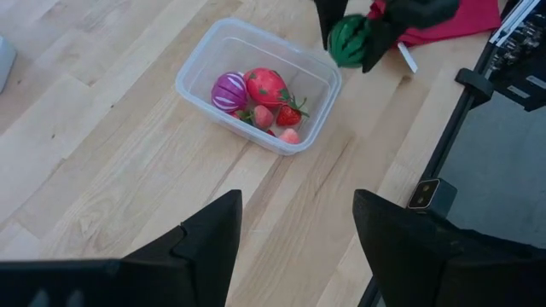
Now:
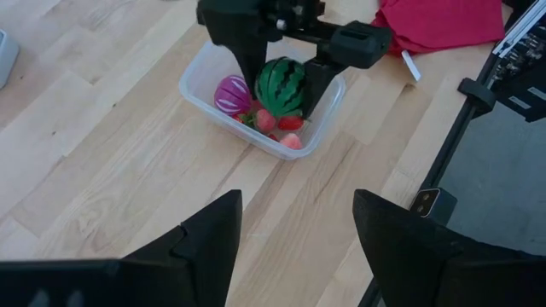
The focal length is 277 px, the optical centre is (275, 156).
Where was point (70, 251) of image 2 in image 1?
[73, 252]
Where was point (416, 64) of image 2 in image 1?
[413, 56]
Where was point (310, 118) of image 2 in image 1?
[308, 113]
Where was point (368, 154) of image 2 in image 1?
[366, 147]
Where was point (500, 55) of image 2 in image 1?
[497, 44]
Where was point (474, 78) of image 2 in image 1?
[471, 68]
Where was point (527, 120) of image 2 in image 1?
[526, 109]
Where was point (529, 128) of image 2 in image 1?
[528, 117]
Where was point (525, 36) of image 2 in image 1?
[522, 24]
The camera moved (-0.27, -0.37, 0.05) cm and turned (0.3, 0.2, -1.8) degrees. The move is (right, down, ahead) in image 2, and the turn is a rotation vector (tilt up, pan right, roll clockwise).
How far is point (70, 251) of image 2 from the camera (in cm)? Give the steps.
Match in image 1: (73, 252)
Lens distortion: small
Without the rotation = (73, 252) rotated by (-0.3, -0.2, 1.8) degrees = (68, 247)
Shift in y = 247 - 251 = -4 px, too small to triangulate
Depth by eye ~ 33.4 cm
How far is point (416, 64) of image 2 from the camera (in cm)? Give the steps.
Match in image 1: (413, 56)
Lens distortion: small
Without the rotation = (413, 56) rotated by (-0.3, -0.2, 1.8) degrees = (415, 62)
Shift in y = 62 - 64 = -2 px, too small to triangulate
Depth by eye ~ 44.0 cm
